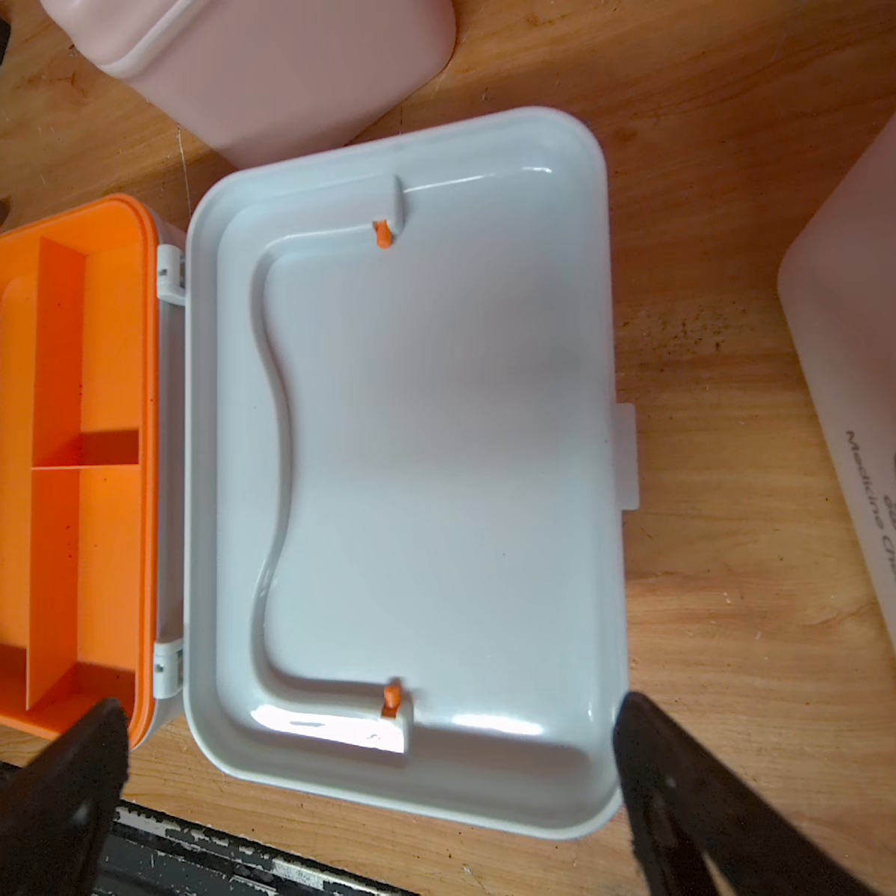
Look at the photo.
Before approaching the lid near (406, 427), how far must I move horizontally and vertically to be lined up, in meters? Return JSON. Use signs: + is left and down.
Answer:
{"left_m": -0.011, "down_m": -0.003}
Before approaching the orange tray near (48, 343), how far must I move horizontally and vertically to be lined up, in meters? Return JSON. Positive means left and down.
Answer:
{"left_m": 0.165, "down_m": -0.015}
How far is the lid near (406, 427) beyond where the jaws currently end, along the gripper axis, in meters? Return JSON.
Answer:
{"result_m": 0.117}
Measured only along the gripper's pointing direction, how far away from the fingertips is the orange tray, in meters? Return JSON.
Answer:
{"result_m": 0.180}
